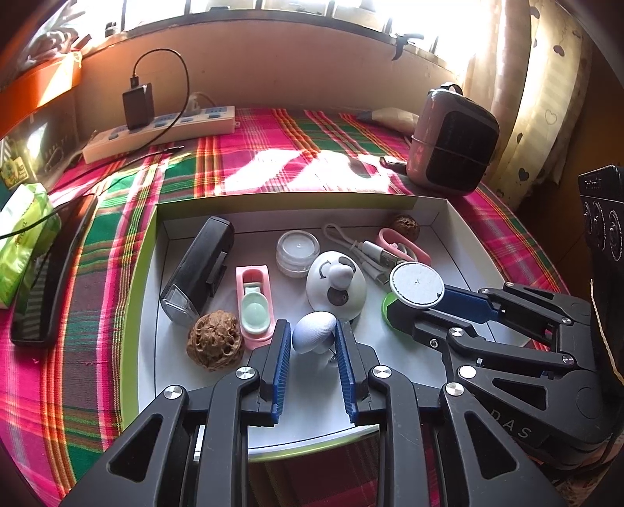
If the power strip is towed to the left on screen, is it being pulled toward the pink clip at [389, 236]? No
Suppose a depth sensor's output is colored so far things are bright and near things are dark. Which of the pink clip or the power strip shows up brighter? The power strip
If a vertical crop line were drawn between the pink clip and the power strip, which side, left or right, should you keep to retain the power strip? Left
Would a camera move just long enough to touch the pink clip be too short to touch the power strip? Yes
If a printer prints this photo starting from its top edge, which of the power strip or the pink clip gets printed first? The power strip
